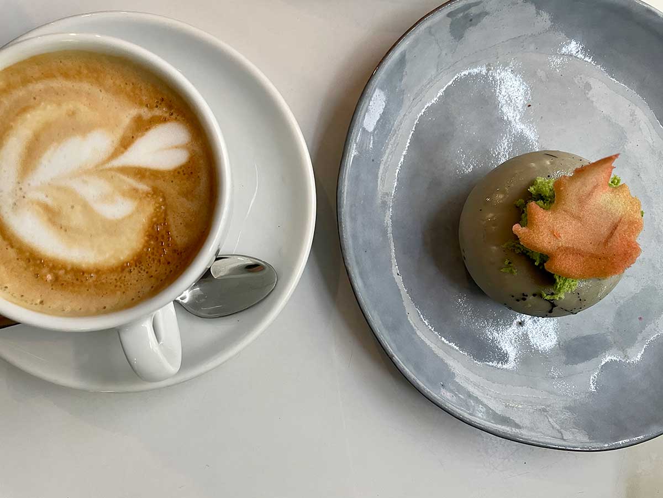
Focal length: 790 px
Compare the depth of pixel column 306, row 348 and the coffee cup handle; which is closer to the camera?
The coffee cup handle.
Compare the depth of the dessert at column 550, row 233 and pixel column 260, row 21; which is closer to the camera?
The dessert at column 550, row 233.
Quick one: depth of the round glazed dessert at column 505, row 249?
Approx. 13.1 inches.
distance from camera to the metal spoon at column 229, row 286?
Approx. 13.2 inches.
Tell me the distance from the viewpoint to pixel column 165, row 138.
Approx. 12.1 inches.
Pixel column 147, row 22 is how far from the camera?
Approx. 12.5 inches.
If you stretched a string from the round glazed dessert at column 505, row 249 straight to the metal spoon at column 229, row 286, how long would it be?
Approx. 4.6 inches.
